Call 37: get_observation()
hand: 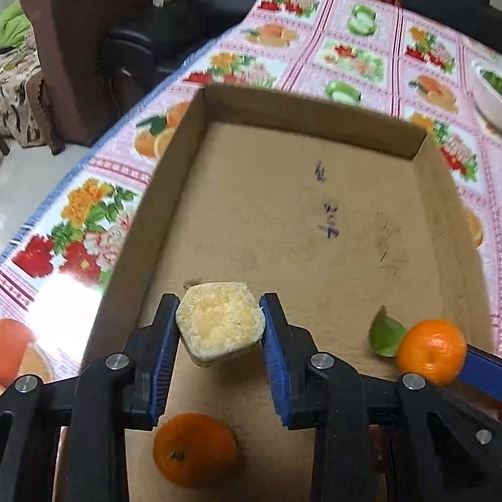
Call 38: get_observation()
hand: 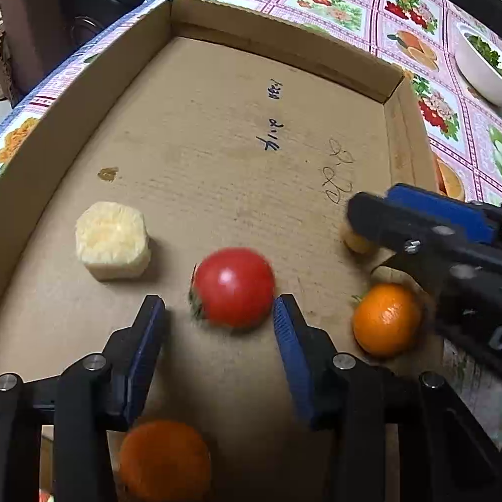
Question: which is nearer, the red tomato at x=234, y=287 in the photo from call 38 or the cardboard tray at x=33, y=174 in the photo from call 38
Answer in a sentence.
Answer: It looks like the red tomato is nearer.

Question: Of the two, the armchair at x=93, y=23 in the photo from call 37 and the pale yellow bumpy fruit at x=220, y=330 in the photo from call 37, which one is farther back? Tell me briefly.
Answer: Probably the armchair.

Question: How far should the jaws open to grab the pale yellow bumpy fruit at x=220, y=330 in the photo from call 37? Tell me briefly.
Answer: 2.8 centimetres

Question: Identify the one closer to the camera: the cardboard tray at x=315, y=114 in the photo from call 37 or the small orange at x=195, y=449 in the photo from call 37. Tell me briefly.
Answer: Closer: the small orange

